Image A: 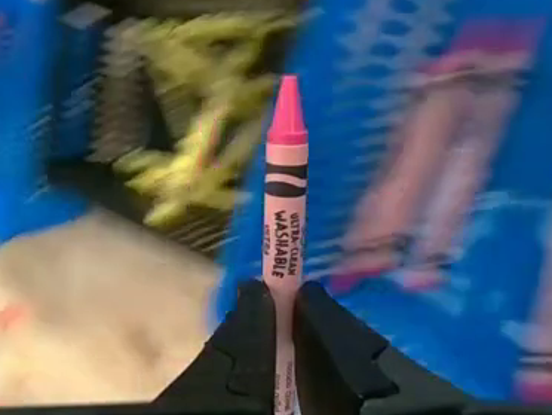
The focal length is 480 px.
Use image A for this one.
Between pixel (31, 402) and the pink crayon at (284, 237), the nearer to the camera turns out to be the pink crayon at (284, 237).
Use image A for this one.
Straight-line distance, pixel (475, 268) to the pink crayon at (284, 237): 0.098 m.
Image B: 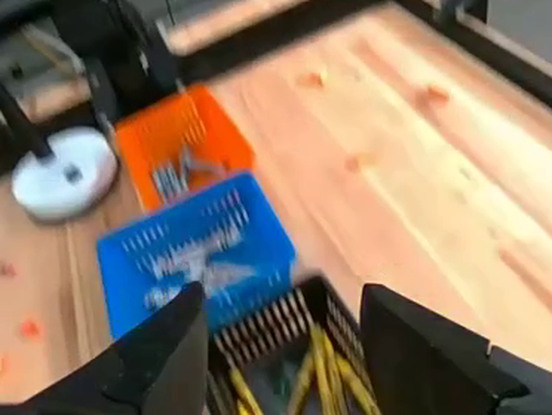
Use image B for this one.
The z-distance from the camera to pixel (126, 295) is 0.399 m.
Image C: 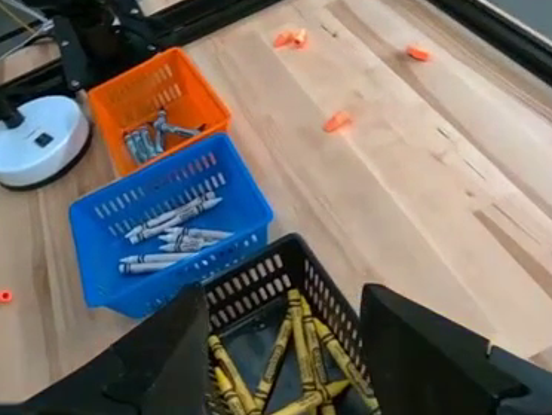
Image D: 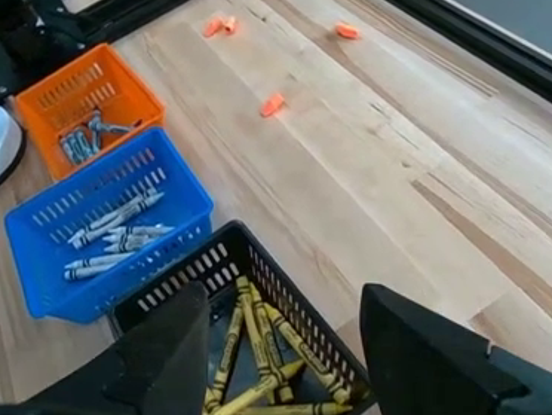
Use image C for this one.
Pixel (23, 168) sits 0.501 m from the camera.
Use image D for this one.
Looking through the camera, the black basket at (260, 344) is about 0.333 m away.
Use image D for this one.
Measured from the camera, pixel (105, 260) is 0.400 m away.
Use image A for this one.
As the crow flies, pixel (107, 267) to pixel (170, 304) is 0.070 m.
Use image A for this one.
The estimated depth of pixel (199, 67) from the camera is 0.241 m.
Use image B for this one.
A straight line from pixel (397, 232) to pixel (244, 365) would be 0.174 m long.
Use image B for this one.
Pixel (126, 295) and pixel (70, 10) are 0.323 m apart.
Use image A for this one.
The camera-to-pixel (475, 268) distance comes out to 0.167 m.
